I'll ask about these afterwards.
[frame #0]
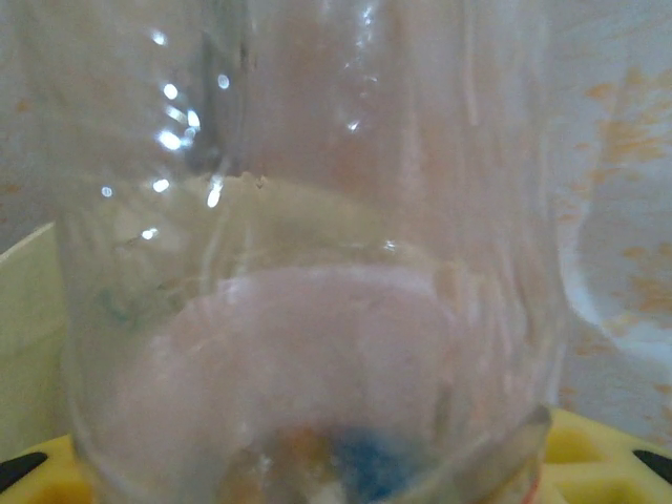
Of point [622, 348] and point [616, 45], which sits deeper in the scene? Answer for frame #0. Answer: Point [622, 348]
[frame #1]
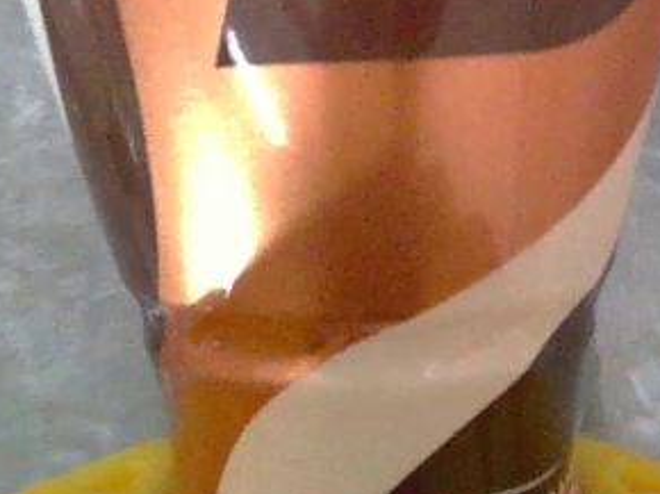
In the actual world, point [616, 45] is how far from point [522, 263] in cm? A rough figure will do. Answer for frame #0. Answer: 13 cm
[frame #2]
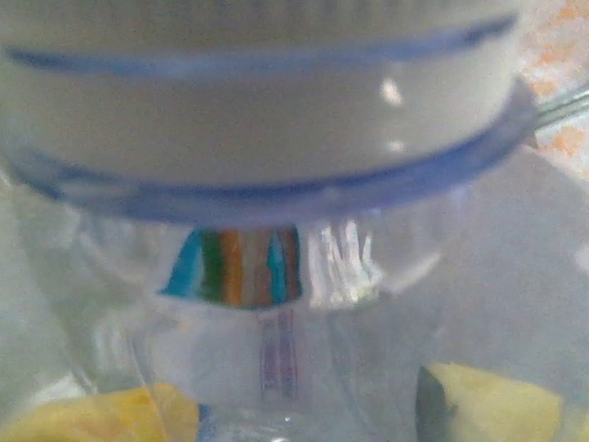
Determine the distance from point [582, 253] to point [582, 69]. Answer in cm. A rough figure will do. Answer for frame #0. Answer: 11 cm
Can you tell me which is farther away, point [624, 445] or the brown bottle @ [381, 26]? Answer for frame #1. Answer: Point [624, 445]
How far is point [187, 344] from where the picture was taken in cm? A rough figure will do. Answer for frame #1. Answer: 6 cm
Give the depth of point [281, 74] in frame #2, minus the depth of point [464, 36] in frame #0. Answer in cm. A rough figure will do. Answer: -6 cm
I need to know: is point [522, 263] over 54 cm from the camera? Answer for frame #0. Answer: No
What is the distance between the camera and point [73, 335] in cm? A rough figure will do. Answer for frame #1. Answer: 12 cm
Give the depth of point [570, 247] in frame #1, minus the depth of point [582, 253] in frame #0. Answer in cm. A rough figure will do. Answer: -19 cm
